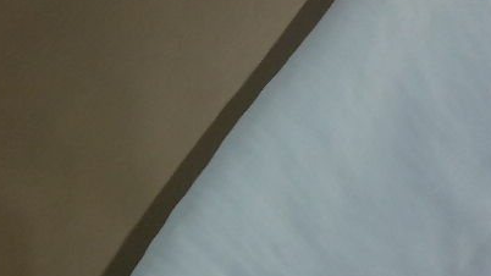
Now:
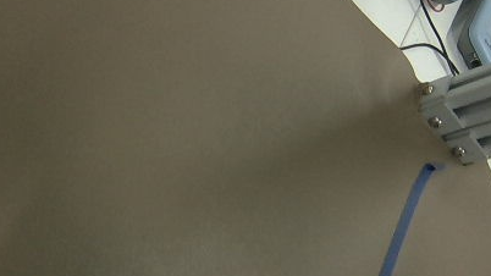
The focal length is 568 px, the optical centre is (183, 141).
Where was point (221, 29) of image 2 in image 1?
out of view
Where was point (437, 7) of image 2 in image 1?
out of view
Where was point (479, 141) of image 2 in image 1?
out of view
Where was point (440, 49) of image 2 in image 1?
out of view
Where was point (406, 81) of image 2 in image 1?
out of view
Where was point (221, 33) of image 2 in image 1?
out of view
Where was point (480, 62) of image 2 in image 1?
out of view
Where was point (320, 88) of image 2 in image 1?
out of view
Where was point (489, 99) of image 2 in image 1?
out of view
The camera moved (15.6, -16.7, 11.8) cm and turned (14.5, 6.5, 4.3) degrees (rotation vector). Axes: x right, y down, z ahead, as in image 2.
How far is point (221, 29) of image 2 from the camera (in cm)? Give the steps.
In image 1: out of view, so can't triangulate
Estimated depth ≈ 35.4 cm
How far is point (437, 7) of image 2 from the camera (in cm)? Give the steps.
In image 1: out of view, so can't triangulate
Estimated depth ≈ 71.6 cm
